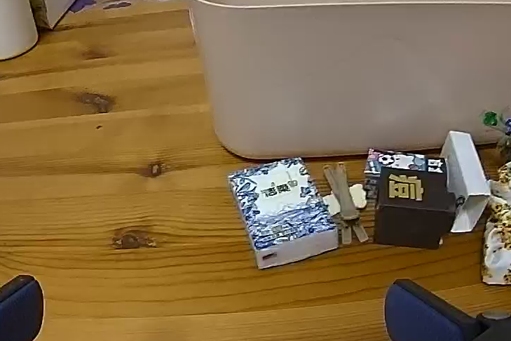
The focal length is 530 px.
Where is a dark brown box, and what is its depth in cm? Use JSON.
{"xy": [414, 208], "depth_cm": 27.6}
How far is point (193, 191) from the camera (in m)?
0.347
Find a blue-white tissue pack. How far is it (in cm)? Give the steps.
Pixel: (281, 211)
Edge pixels: (244, 225), (323, 197)
Size in pixels = √((323 − 244)² + (225 − 197)²) = 84 px
True size ≈ 4.9 cm
Depth = focal length × true size / size in pixels = 530 × 4.9 / 84 = 30.9 cm
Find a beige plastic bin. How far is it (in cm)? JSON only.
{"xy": [390, 36], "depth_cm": 28.1}
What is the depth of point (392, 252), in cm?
29.3
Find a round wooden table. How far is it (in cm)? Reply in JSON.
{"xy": [75, 148], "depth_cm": 39.7}
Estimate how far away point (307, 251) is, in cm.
29.0
